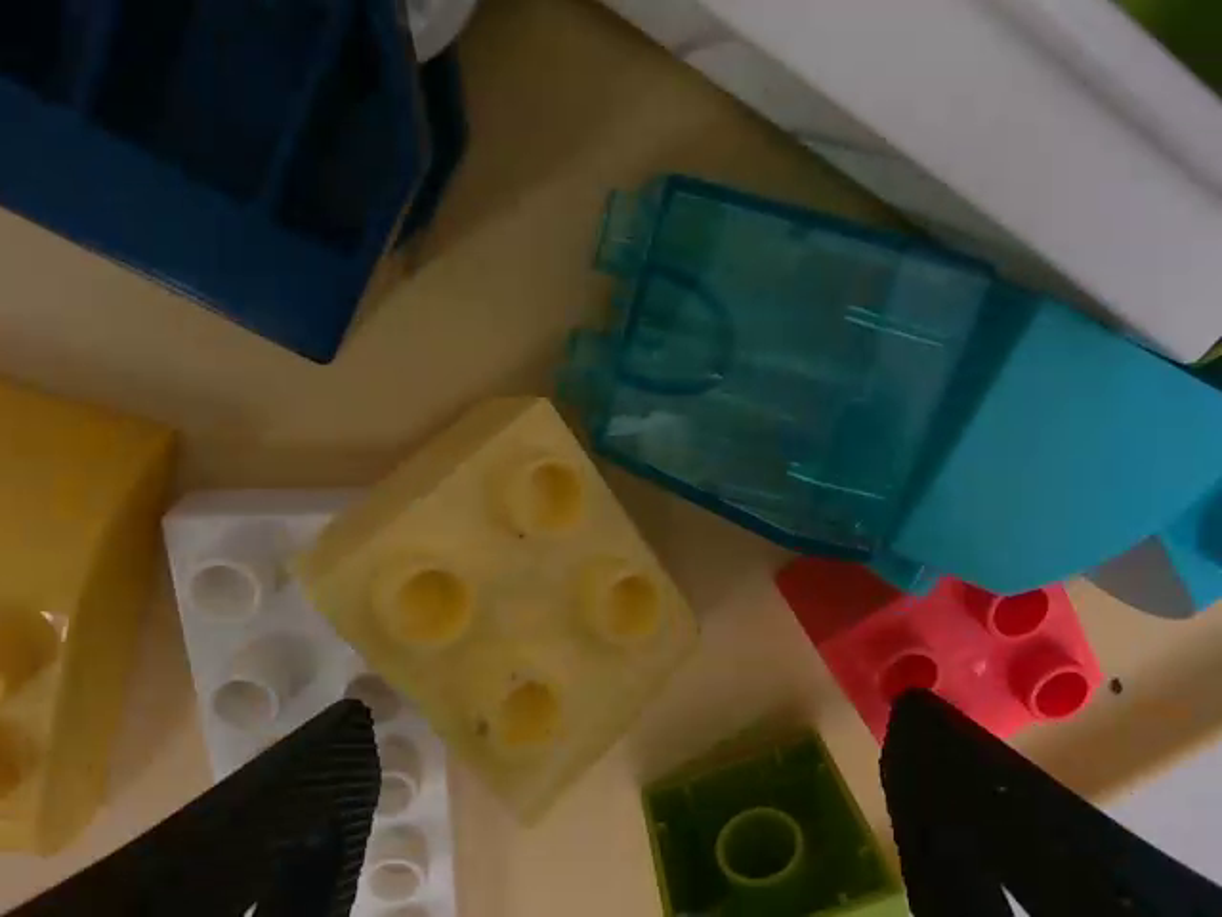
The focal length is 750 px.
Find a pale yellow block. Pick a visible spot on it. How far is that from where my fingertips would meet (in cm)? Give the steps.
Where the fingertips would meet: pixel (631, 736), depth ≈ 9.5 cm
Pale yellow block: pixel (501, 608), depth ≈ 8.7 cm
Ahead = object depth - fingertip depth = 8.7 - 9.5 = -0.8 cm
Right of the fingertips ≈ -1.5 cm
Down from the fingertips ≈ -1.8 cm
Total distance = √(ahead² + right² + down²) = √((-0.8)² + (-1.5)² + (-1.8)²) = 2.5 cm
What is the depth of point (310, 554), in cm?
8.8
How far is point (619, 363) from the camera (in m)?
0.086
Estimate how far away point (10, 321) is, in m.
0.090
